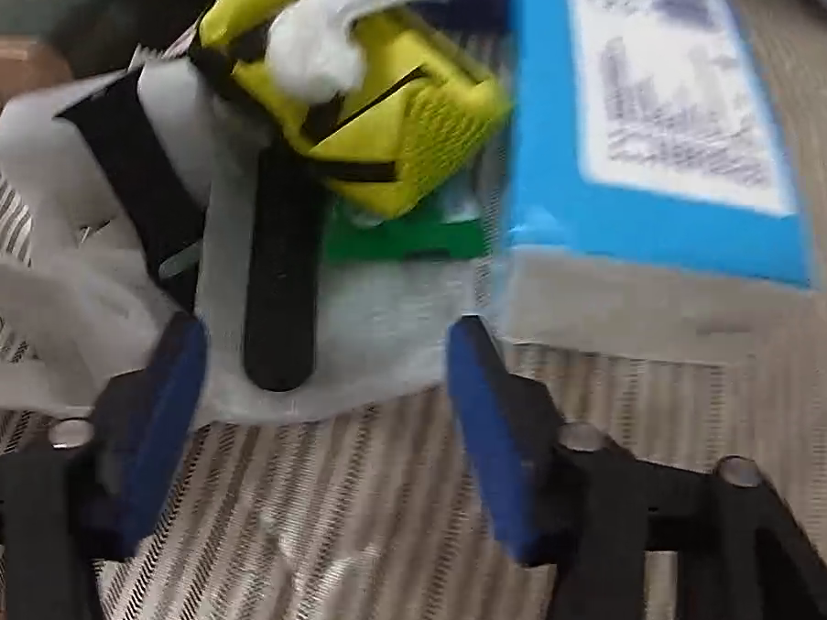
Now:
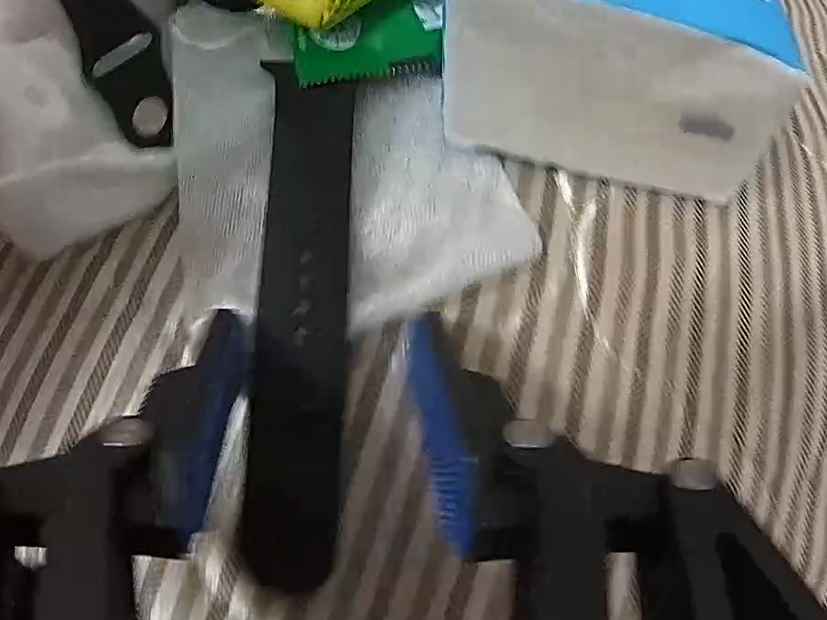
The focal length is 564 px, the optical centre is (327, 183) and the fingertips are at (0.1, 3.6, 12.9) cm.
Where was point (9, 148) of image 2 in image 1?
[98, 358]
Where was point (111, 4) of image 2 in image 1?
[175, 206]
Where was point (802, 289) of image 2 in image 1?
[800, 432]
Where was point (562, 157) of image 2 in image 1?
[602, 349]
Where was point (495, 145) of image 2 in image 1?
[545, 343]
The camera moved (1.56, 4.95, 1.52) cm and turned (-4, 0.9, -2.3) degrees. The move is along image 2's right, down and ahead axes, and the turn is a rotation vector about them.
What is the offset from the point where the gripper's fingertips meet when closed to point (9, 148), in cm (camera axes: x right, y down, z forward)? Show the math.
Match in image 1: (98, 358)
Lens distortion: too large to triangulate
Estimated depth: about 13.4 cm
Right of the camera: about -8.5 cm
Down from the camera: about -0.9 cm
Offset = (right, down, depth) - fingertips = (-8.5, -0.9, 13.4) - (0.1, 3.6, 12.9) = (-8.6, -4.5, 0.5) cm
Is that point where the fingertips would close? no
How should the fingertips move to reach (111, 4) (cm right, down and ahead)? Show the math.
Match in image 1: (175, 206)
Lens distortion: too large to triangulate
Estimated depth: about 15.8 cm
Right of the camera: about -6.6 cm
Down from the camera: about -5.5 cm
Offset = (right, down, depth) - fingertips = (-6.6, -5.5, 15.8) - (0.1, 3.6, 12.9) = (-6.7, -9.1, 2.9) cm
Is that point where the fingertips would close? no
